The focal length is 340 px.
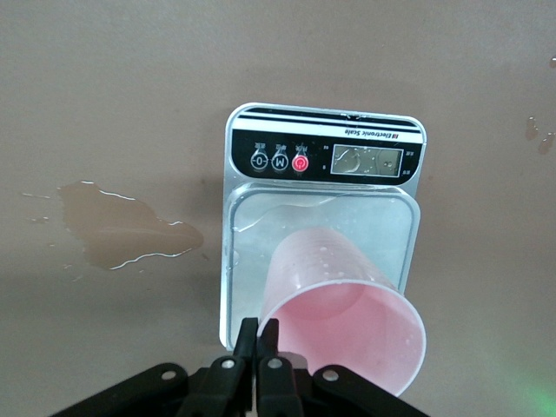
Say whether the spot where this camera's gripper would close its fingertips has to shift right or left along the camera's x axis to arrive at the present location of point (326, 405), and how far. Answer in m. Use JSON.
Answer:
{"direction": "right", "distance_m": 0.025}

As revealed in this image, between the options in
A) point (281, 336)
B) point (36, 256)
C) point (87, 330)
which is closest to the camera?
point (281, 336)

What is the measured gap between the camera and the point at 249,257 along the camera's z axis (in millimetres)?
245

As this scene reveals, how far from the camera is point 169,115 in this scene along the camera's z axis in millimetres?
236

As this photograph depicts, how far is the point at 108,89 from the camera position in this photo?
0.736ft

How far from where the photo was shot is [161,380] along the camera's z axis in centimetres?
10.6

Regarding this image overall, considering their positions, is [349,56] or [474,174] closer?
[349,56]

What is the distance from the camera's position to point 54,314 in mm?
272

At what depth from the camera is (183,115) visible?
0.779 ft

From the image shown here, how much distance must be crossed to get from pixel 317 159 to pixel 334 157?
1.3 cm

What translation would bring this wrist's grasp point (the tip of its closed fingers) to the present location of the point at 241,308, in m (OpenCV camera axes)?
(-0.019, 0.012, 0.094)

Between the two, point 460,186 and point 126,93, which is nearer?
point 126,93

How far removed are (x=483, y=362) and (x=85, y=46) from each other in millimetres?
471

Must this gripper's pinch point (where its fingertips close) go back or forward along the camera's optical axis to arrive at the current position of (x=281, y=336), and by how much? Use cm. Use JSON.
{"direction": "forward", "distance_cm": 3.6}

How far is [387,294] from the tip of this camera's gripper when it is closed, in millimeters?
69

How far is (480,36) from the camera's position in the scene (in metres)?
0.251

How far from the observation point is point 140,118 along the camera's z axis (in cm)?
23.4

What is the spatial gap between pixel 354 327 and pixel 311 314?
3.3cm

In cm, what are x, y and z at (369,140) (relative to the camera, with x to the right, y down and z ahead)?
(6.5, -5.2, 24.4)

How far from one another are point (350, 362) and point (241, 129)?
0.521 ft

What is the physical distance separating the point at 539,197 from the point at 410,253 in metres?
0.148

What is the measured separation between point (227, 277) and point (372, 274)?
127mm

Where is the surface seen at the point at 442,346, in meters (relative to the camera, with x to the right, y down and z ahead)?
(0.171, 0.141, 0.352)

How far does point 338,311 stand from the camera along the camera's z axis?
22.6cm

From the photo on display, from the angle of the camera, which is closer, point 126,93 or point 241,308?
point 126,93

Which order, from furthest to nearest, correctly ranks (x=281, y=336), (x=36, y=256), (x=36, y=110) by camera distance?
(x=36, y=256) → (x=36, y=110) → (x=281, y=336)

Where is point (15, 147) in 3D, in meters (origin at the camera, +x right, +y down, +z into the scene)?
(-0.181, -0.044, 0.227)
